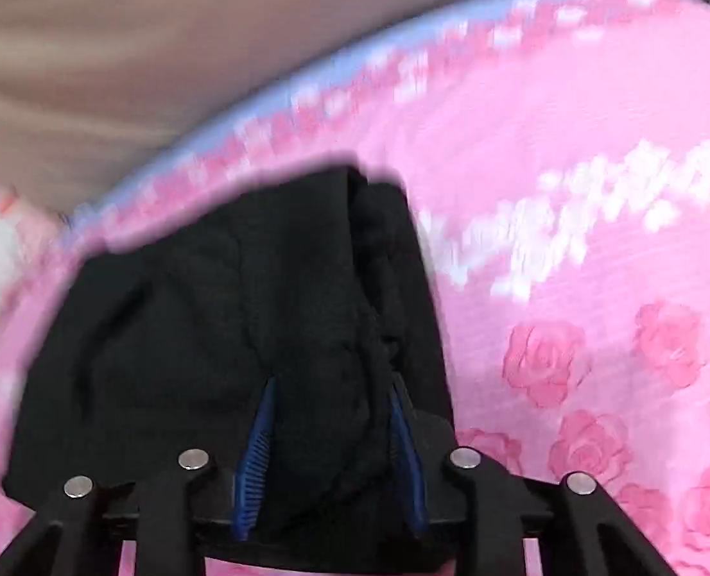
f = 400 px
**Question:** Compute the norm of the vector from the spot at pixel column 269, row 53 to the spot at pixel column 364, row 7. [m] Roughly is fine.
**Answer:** 0.14 m

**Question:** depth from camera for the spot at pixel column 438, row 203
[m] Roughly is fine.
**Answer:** 0.23 m

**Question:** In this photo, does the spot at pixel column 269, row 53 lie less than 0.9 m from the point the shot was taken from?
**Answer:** yes

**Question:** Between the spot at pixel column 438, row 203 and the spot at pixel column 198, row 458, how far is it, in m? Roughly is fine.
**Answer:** 0.20 m

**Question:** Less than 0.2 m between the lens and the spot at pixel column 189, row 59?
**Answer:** no

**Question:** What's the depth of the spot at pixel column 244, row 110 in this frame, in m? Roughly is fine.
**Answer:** 0.52 m

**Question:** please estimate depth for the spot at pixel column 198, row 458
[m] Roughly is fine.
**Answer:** 0.08 m

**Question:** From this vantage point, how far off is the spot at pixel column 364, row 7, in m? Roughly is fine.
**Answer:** 0.41 m

